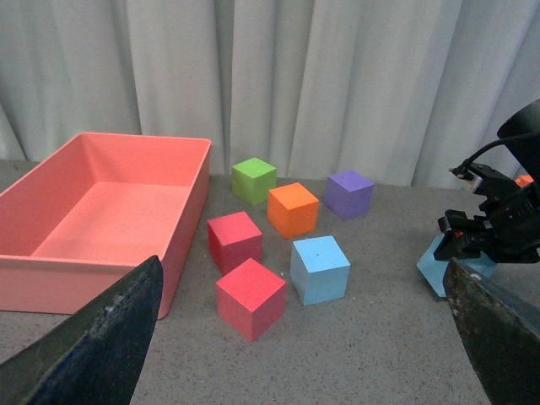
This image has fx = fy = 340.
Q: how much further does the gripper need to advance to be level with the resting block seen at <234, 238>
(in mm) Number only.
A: 293
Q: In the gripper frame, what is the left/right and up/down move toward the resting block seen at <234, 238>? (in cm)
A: 5.6 to the left; 19.6 down
